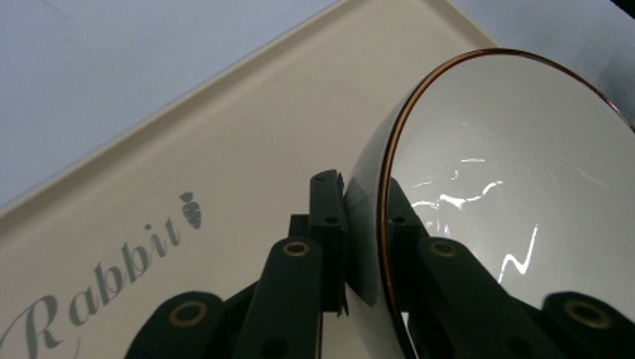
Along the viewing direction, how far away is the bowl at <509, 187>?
11.4 centimetres

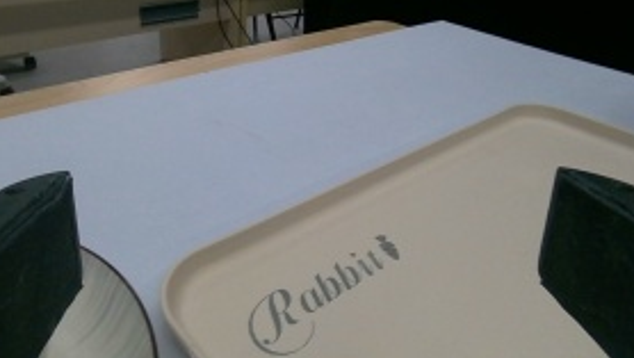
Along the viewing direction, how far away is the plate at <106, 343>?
18.0 centimetres

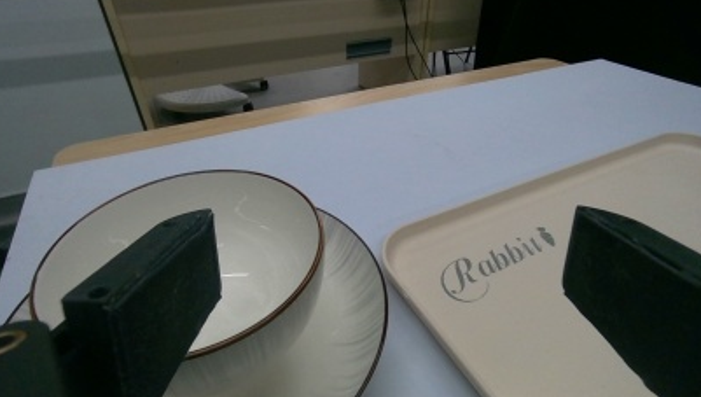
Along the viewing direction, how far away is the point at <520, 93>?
50.5 centimetres

